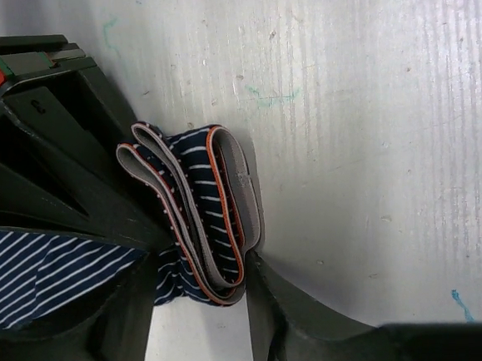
the striped underwear at [11, 278] lateral displacement from the gripper axis (meters): 0.136 left
the striped underwear at [11, 278] forward separation from the gripper tips along the gripper's axis (meters): 0.029
